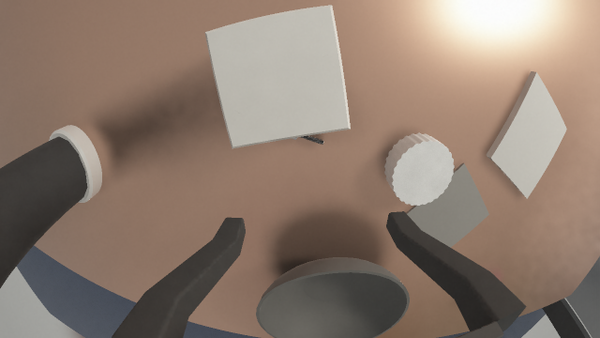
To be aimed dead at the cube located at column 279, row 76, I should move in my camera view up.
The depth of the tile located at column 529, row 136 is 17.1 cm.
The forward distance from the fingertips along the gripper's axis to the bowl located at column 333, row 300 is 8.9 cm.
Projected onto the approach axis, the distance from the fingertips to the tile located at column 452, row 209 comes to 8.4 cm.
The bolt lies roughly 8.7 cm from the fingertips.
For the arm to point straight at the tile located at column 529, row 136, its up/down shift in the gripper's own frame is 3.0 cm up.
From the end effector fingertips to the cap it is 11.1 cm.
